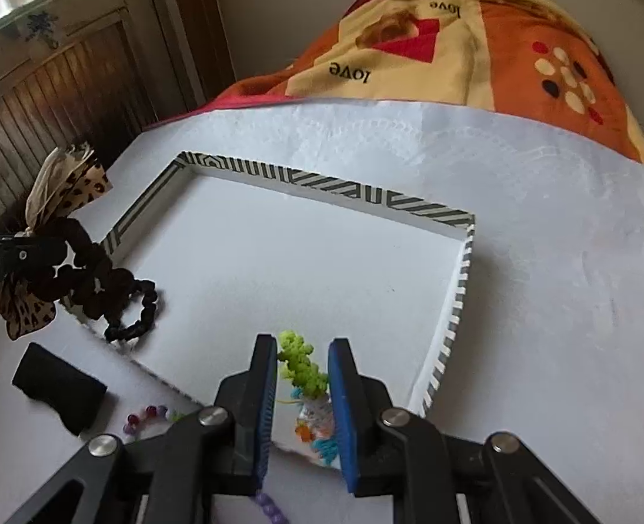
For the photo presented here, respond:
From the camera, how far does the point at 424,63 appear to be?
0.400 m

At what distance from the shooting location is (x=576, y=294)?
283 mm

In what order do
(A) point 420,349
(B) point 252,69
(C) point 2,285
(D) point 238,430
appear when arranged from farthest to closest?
(B) point 252,69 → (A) point 420,349 → (C) point 2,285 → (D) point 238,430

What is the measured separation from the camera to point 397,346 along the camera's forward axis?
271 mm

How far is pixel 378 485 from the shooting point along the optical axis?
6.3 cm

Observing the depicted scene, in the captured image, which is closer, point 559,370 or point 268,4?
point 559,370

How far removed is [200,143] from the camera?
434 mm

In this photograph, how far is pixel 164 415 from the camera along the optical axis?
246mm

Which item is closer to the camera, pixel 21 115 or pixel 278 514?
pixel 278 514

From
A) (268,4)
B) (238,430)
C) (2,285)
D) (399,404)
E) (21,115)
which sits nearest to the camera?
(238,430)

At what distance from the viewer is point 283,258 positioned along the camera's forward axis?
33.1 cm

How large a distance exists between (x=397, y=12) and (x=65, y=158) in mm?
517

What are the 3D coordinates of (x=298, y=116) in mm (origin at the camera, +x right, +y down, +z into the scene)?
(-27, -176, 413)

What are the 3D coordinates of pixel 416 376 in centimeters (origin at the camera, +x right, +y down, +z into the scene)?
(7.2, 8.6, 25.5)

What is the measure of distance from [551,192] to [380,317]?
0.234m

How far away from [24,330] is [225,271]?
0.190 metres

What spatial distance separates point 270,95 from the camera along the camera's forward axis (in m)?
0.431

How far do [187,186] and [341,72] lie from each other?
0.805 feet

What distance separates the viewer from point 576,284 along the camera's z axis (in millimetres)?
289

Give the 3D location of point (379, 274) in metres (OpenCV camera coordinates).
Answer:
(0.050, 0.011, 0.312)

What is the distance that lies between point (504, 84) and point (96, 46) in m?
0.643

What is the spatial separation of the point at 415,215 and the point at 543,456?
239 millimetres

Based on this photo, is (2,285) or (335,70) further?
(335,70)
